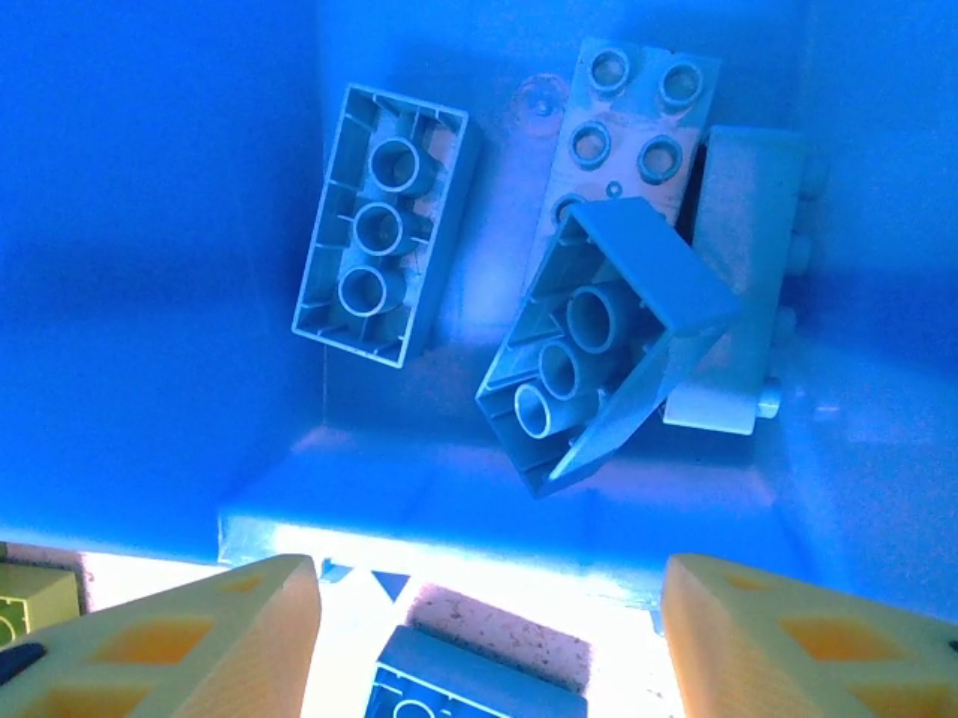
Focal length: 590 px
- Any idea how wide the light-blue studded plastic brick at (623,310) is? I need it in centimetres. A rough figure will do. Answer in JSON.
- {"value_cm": 4}
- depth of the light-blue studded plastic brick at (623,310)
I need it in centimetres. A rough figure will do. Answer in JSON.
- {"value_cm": 11}
